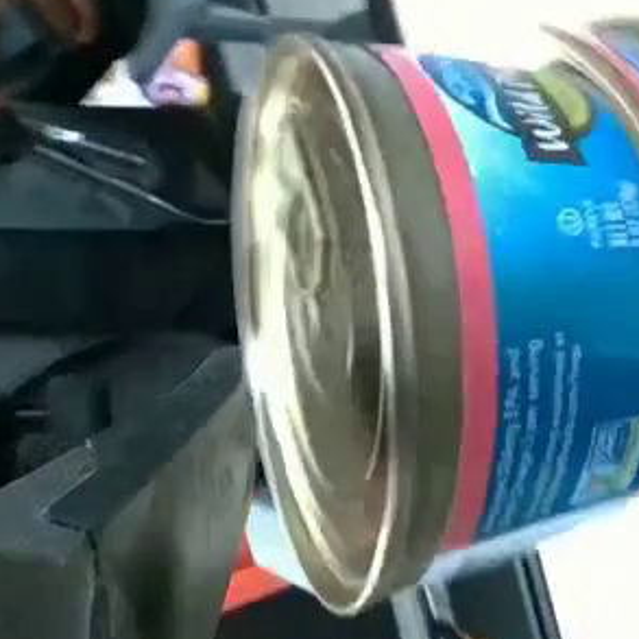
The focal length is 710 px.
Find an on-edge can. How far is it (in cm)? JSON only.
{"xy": [465, 304], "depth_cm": 7.9}
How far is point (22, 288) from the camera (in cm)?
81.2
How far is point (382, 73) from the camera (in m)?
0.088
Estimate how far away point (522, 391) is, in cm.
8.2
